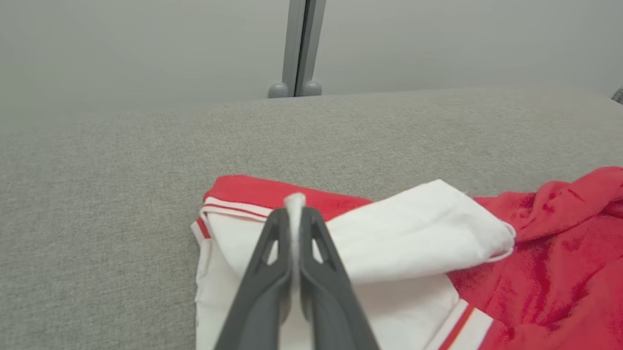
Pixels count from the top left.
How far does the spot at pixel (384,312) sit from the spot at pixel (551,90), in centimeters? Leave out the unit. 52.8
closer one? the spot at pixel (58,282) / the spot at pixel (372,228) spot at pixel (372,228)
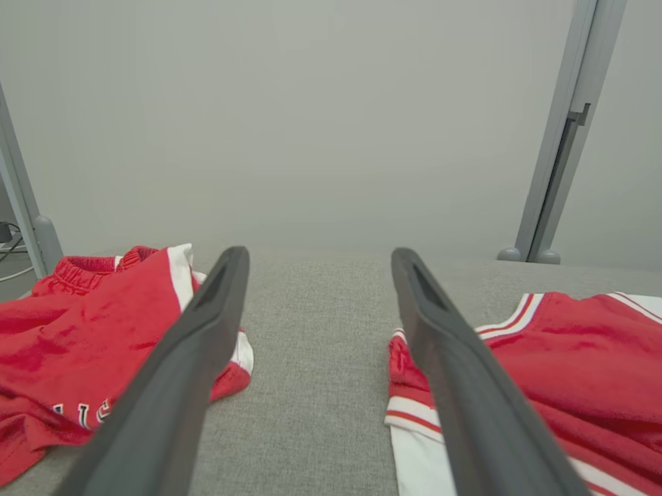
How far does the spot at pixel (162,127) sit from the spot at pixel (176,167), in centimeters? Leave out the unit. 7.5
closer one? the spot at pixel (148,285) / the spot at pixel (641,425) spot at pixel (641,425)
